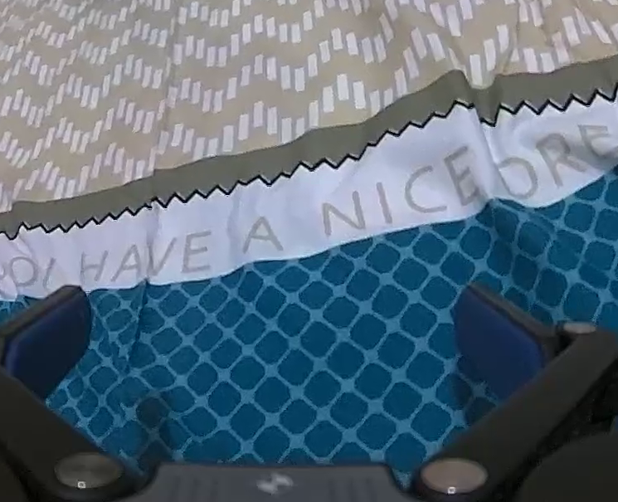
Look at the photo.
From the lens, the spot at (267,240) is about 230 mm away.
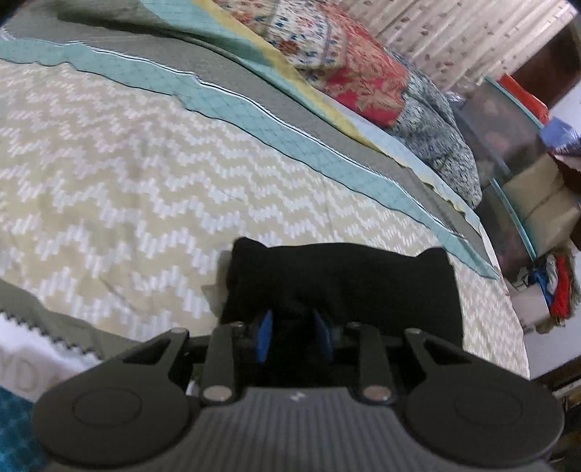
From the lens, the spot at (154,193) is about 188 mm away.
